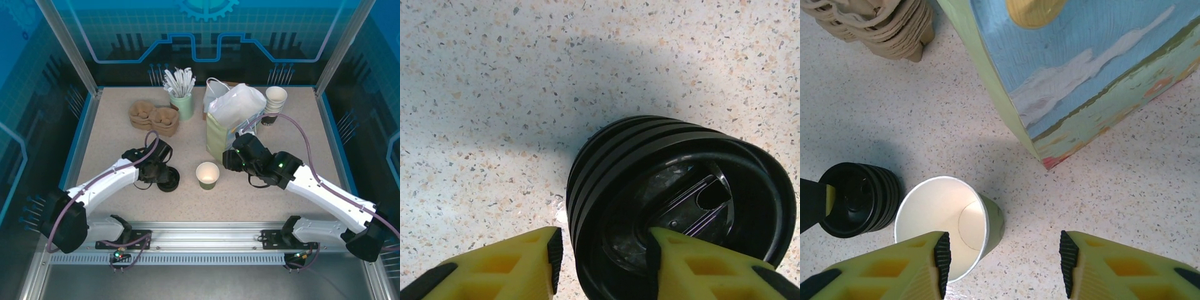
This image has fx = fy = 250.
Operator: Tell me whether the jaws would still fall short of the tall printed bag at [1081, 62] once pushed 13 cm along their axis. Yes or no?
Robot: No
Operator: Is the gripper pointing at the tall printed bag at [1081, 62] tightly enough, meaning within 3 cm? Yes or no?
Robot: No
